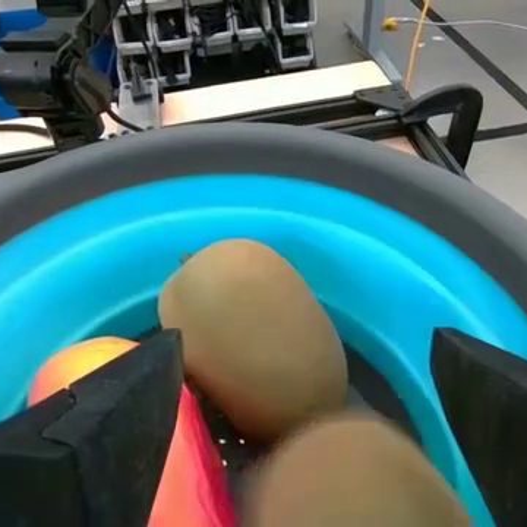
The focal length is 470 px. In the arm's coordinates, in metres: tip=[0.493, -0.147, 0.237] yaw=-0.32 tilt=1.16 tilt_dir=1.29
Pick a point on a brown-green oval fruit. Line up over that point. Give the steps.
Brown-green oval fruit: pixel (262, 346)
Where the gripper would land: (308, 425)
Gap right in the picture ≈ -0.012 m
Gap up in the picture ≈ 0.016 m
Picture right, in the arm's axes = (cos(yaw), sin(yaw)) = (cos(-0.32), sin(-0.32)) = (0.949, -0.315)
Picture up, in the arm's axes = (-sin(yaw), cos(yaw)) = (0.315, 0.949)
Move = gap right × picture right + gap up × picture up = -0.012 × (0.949, -0.315) + 0.016 × (0.315, 0.949) = (-0.006, 0.019) m
New position = tip + move = (0.493, -0.147) + (-0.006, 0.019) = (0.487, -0.128) m
Length of the move = √((-0.006)² + 0.019²) = 0.01992 m
Lined up to begin with (within 0.02 m)? 0.01992 < 0.02, so yes
